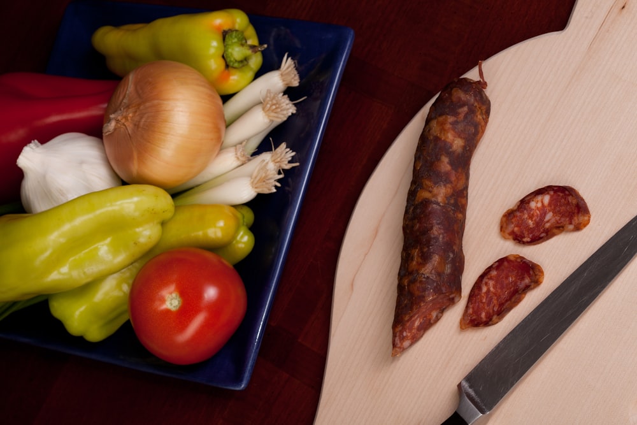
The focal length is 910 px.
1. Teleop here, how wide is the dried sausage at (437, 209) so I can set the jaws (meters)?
Around 0.035 meters across.
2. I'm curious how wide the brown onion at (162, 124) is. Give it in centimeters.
About 8.1 centimeters.
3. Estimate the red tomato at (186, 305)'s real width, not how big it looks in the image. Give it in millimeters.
Best guess: 72 millimeters.
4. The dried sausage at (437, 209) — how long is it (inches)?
Probably 6.7 inches.
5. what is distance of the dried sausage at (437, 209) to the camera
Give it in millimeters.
Around 549 millimeters.
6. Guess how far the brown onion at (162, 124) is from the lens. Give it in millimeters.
557 millimeters, roughly.
